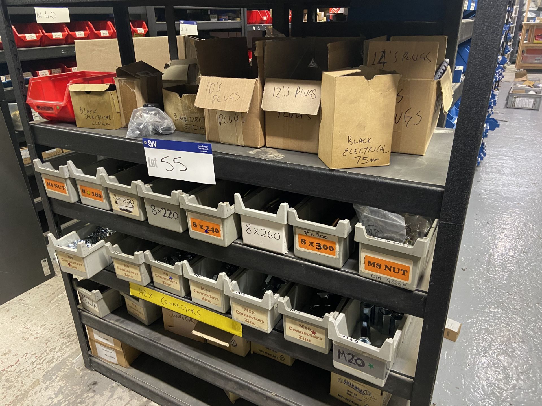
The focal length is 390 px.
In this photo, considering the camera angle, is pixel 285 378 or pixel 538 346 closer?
pixel 285 378

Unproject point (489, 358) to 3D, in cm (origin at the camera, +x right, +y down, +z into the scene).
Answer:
(96, 69, 171)

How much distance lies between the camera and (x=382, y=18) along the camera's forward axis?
5.20ft

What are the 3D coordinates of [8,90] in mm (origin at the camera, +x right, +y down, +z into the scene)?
(-1458, -623, 2156)

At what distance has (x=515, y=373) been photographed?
1.63 m

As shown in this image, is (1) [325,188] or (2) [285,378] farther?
(2) [285,378]

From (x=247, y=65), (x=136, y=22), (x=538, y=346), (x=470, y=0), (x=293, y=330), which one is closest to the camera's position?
(x=293, y=330)

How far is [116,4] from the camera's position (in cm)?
148

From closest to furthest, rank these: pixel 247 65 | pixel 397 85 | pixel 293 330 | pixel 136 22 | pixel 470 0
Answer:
pixel 397 85 < pixel 293 330 < pixel 247 65 < pixel 470 0 < pixel 136 22

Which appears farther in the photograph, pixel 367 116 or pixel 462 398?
pixel 462 398

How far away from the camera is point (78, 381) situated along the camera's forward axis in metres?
1.66

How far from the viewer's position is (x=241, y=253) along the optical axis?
1.11 meters

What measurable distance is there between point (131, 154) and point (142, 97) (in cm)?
22

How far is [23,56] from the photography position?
7.55 feet

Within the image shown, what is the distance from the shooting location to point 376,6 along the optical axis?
1.54 m

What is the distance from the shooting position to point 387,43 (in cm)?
90

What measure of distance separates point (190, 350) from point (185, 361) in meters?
0.04

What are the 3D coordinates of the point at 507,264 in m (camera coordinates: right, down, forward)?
(1.43, 0.37, 2.35)

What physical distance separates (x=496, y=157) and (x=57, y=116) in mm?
4052

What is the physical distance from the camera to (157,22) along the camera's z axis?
9.85ft

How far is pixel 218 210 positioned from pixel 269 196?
0.25 meters

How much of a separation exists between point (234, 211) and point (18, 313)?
5.67 ft

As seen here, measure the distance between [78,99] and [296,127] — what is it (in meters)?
0.76
